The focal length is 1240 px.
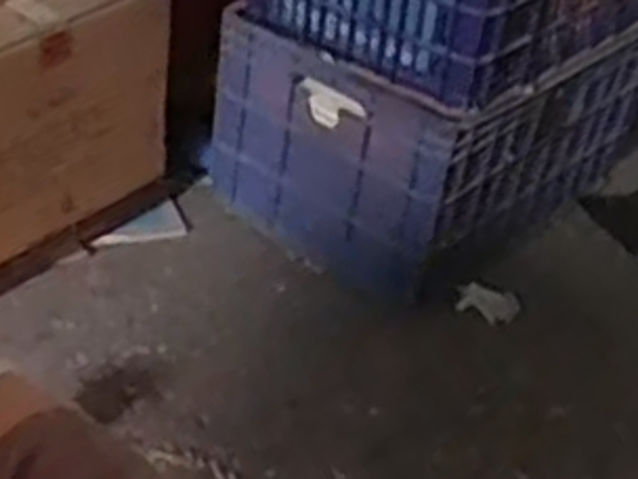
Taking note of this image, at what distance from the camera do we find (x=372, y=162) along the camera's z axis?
4.975 ft

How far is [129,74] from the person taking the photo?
151.1 centimetres

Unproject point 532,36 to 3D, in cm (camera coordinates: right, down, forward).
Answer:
(24.6, -23.4, 147.5)

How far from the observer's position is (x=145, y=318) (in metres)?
1.484

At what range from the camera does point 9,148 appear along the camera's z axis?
1.422 m

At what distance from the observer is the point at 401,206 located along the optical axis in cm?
150.8

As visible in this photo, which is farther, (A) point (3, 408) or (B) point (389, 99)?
(B) point (389, 99)

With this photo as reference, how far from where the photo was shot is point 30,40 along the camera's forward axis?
1385 millimetres

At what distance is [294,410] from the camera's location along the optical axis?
132.6 centimetres

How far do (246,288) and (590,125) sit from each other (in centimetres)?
55.0

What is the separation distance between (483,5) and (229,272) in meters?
0.466

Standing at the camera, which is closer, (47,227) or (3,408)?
(3,408)

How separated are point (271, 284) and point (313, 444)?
29.7 cm

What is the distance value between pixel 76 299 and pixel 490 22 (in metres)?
0.590

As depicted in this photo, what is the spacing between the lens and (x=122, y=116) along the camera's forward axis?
1539mm

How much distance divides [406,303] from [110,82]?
452 mm

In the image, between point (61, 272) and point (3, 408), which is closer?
point (3, 408)

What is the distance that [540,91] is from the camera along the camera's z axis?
1555 mm

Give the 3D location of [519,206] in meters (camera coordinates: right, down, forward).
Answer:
(0.260, -0.042, 1.650)

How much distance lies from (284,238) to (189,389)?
344 millimetres

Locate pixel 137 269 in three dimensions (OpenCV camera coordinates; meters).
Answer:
(-0.232, 0.039, 1.576)
